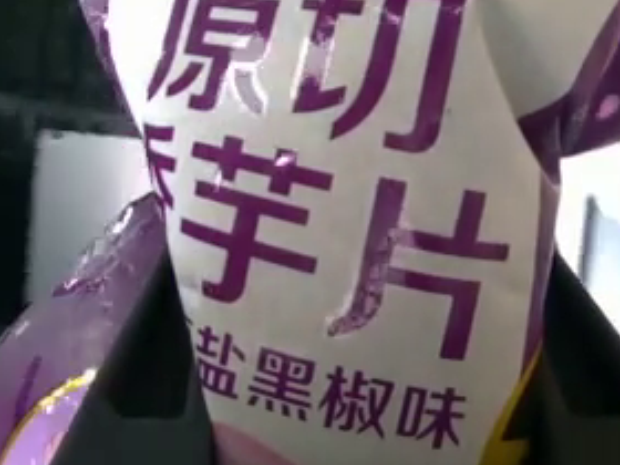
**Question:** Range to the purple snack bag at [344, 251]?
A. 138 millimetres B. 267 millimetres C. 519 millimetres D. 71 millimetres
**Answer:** D. 71 millimetres

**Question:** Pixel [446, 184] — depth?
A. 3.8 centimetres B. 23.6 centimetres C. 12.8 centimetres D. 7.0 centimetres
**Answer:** D. 7.0 centimetres

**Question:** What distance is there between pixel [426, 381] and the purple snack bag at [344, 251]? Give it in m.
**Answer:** 0.016 metres

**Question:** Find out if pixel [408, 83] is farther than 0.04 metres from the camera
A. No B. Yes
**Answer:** B. Yes

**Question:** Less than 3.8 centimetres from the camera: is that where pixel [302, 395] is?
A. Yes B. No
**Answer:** B. No

